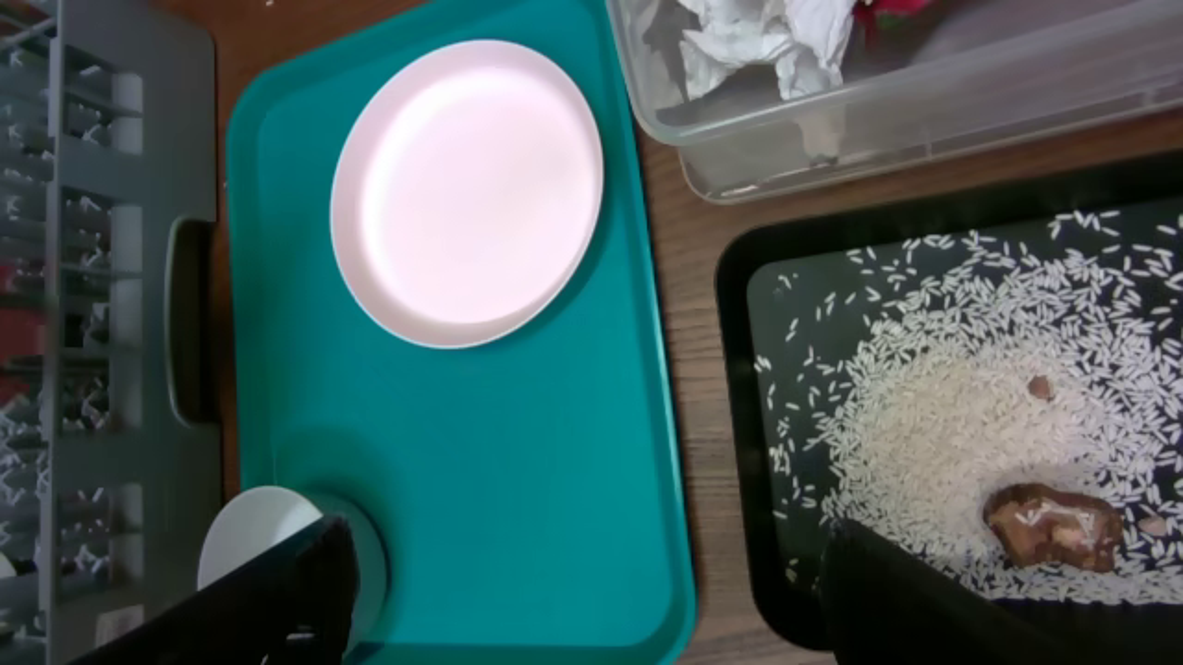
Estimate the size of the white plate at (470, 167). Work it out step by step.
Real size ≈ 18.4 cm
Opposite edges: (466, 43), (466, 346)
Size in the image = 346 - 43 = 303 px
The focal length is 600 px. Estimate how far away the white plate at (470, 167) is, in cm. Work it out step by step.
Depth = focal length * real size / size in the image = 600 * 18.4 / 303 = 36.4 cm
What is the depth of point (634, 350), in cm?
33.0
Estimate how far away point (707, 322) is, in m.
0.318
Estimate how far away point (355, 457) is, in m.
0.392
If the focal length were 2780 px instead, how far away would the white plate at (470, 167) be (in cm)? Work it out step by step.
Depth = focal length * real size / size in the image = 2780 * 18.4 / 303 = 168.8 cm
